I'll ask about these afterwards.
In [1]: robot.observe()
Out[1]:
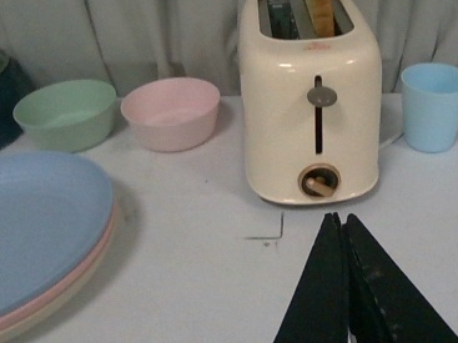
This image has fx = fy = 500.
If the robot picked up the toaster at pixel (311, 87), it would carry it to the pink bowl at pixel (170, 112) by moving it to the left in the frame.
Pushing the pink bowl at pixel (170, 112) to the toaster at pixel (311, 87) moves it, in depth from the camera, closer
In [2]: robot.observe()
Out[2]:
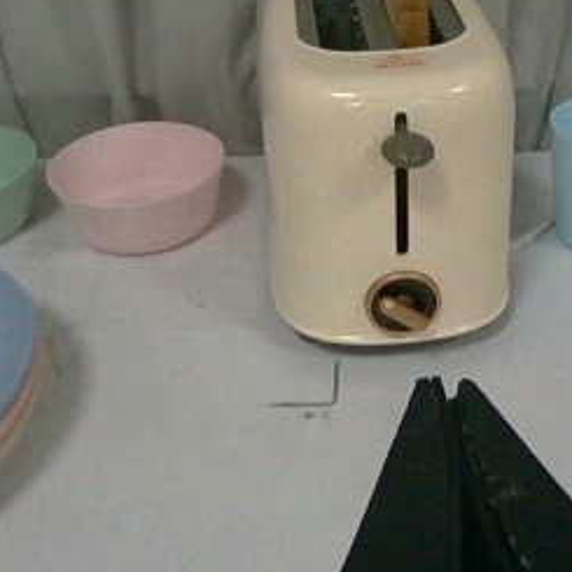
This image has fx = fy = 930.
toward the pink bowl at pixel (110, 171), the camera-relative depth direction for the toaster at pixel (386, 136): farther
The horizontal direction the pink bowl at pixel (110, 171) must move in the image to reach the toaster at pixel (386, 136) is right.
